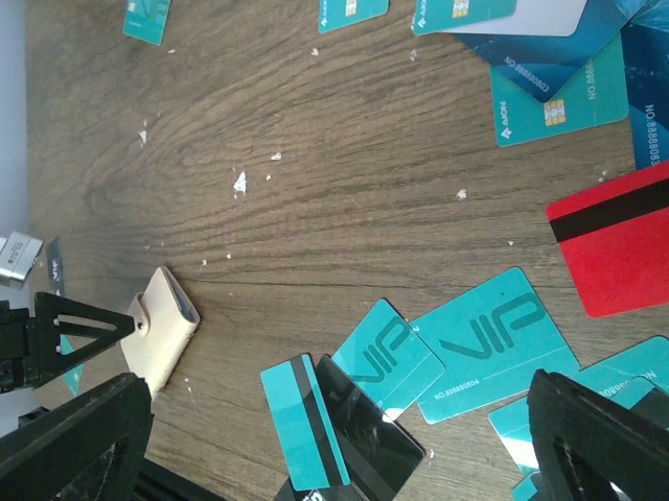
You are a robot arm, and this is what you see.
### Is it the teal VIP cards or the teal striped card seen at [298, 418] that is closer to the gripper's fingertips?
the teal VIP cards

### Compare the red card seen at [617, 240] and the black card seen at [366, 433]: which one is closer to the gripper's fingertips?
the red card

